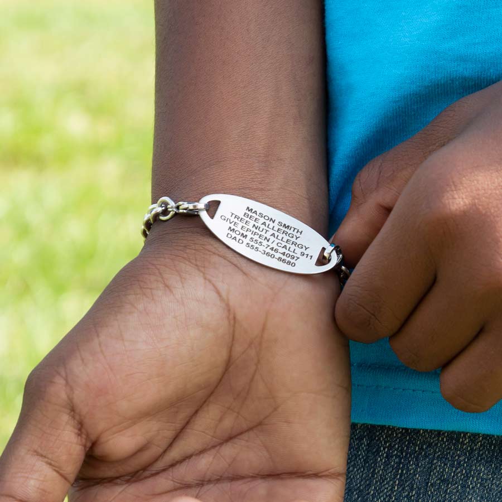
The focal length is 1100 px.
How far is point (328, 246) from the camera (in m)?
0.322
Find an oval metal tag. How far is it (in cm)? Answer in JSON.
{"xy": [265, 235], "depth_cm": 32.4}
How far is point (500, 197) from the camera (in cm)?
27.8
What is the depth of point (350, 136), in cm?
32.5
